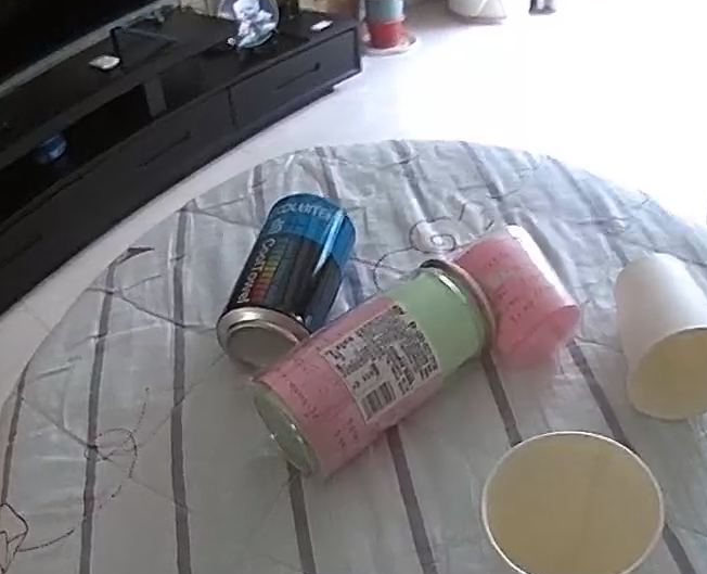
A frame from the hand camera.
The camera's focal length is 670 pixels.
Which is farther from the spot the photo was taken from, pixel x=673, y=220 or pixel x=206, y=415?
=> pixel x=673, y=220
If I'm looking through this camera, how far away is pixel x=31, y=550?
=> 350 mm
Which is farther from the spot the photo was taken from, pixel x=288, y=148 or pixel x=550, y=222?
=> pixel x=288, y=148
What's the depth to pixel x=66, y=275?
=> 1713 mm
Camera-to-pixel x=324, y=67 range?
=> 2160 mm
